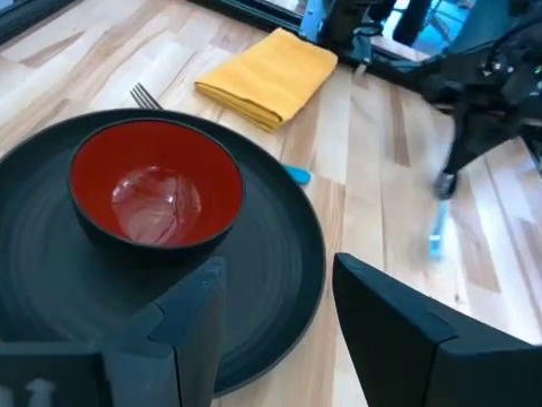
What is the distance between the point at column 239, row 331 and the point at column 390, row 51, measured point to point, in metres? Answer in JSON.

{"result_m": 0.581}

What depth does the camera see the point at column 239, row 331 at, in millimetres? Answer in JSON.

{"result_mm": 248}

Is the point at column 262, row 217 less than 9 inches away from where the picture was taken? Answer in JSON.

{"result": false}

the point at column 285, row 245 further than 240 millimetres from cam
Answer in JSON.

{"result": true}

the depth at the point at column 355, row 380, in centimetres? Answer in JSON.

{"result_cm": 26.9}

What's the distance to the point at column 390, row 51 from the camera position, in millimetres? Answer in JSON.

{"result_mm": 651}

